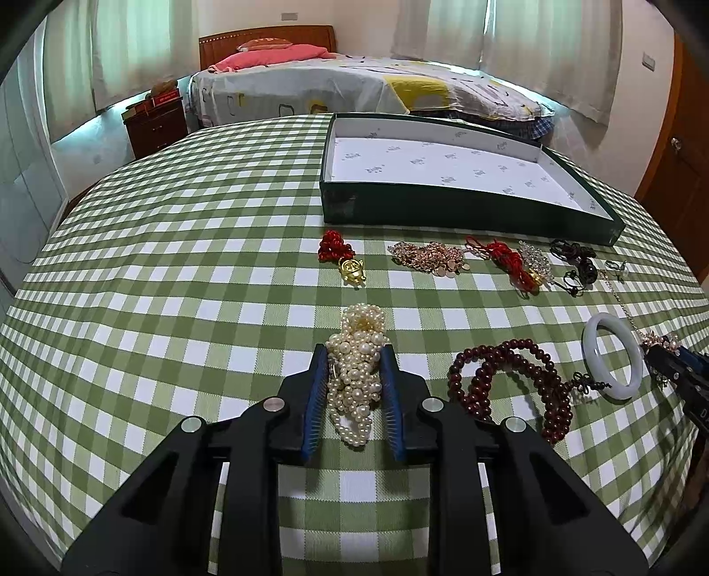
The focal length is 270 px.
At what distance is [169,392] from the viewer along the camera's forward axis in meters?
0.11

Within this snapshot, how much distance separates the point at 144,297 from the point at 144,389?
71 millimetres

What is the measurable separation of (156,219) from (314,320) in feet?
0.66

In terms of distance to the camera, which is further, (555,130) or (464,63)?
(464,63)

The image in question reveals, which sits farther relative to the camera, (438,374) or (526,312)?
(526,312)

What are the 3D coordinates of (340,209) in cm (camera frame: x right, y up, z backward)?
(-1.0, 5.5, -19.0)

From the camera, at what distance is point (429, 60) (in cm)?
143.0

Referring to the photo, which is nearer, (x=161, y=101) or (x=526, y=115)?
(x=526, y=115)

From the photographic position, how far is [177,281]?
0.16 metres

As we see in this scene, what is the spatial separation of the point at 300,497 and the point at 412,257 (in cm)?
15.2

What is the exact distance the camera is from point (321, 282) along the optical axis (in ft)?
0.54

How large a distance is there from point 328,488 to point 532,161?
0.48m

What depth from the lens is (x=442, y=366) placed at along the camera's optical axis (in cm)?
12.9

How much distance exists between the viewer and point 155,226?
202 millimetres

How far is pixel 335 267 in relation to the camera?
0.17m

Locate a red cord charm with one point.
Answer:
[509,261]

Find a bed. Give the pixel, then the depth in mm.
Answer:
(354, 83), 506 mm

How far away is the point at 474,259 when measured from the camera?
0.18 metres

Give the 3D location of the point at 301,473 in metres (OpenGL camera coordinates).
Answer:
(-0.023, -0.079, -0.094)
